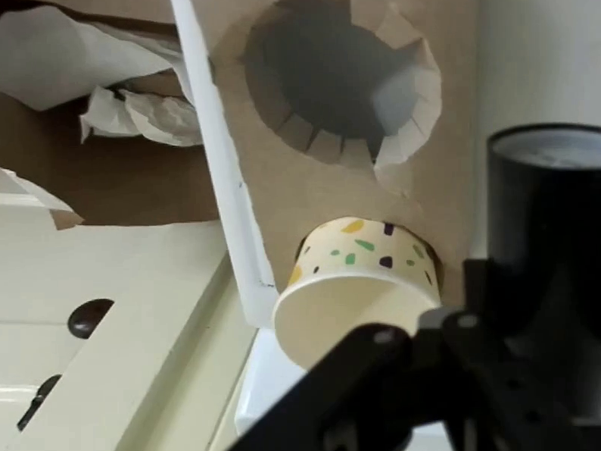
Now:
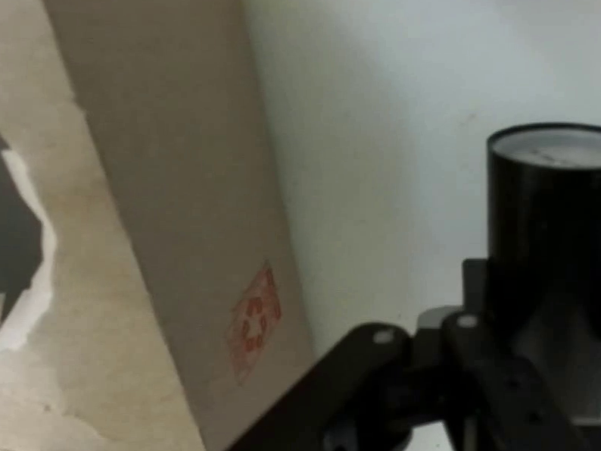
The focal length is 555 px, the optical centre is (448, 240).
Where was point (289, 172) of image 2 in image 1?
[481, 77]
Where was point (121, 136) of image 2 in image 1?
[471, 68]
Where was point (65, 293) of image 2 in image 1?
[432, 141]
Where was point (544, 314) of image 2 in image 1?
moved
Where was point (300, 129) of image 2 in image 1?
[493, 51]
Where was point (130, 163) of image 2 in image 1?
[470, 80]
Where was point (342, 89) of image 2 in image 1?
[523, 29]
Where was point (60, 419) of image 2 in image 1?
[404, 204]
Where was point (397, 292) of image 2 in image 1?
hidden
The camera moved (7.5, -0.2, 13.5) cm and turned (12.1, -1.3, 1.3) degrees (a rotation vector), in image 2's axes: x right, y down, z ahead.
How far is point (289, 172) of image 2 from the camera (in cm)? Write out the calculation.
Match in image 1: (481, 77)
Lens distortion: small
With the camera's turn undone = (481, 77) rotated by (-12.1, 1.3, -1.3) degrees = (490, 198)
Parallax in x = 490 - 289 = 201 px
Pixels from centre = 490 - 448 = 42 px
Depth = (focal length * move right - pixels from centre * move ahead) / parallax = (555 * 7.5 - 42 * 13.5) / 201 = (4162.5 - 567) / 201 = 3595.5 / 201 = 17.9 cm
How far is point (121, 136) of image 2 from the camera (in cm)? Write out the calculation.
Match in image 1: (471, 68)
Lens distortion: small
With the camera's turn undone = (471, 68) rotated by (-12.1, 1.3, -1.3) degrees = (480, 190)
Parallax in x = 480 - 121 = 359 px
Pixels from centre = 480 - 448 = 32 px
Depth = (focal length * move right - pixels from centre * move ahead) / parallax = (555 * 7.5 - 32 * 13.5) / 359 = (4162.5 - 432) / 359 = 3730.5 / 359 = 10.4 cm
